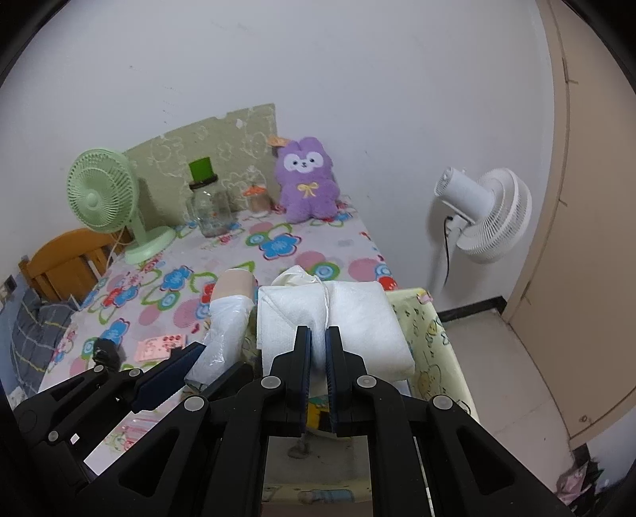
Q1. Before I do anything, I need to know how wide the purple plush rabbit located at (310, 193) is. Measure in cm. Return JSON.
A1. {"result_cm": 12}

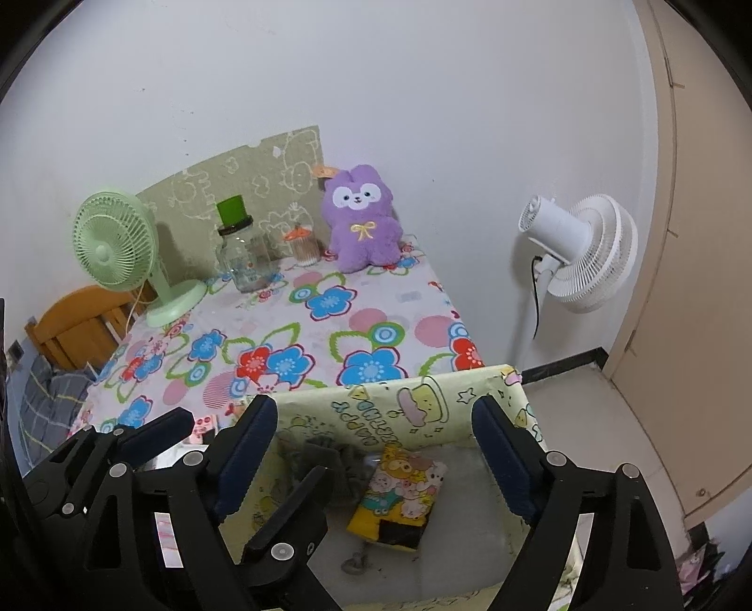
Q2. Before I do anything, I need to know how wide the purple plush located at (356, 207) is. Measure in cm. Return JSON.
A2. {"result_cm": 12}

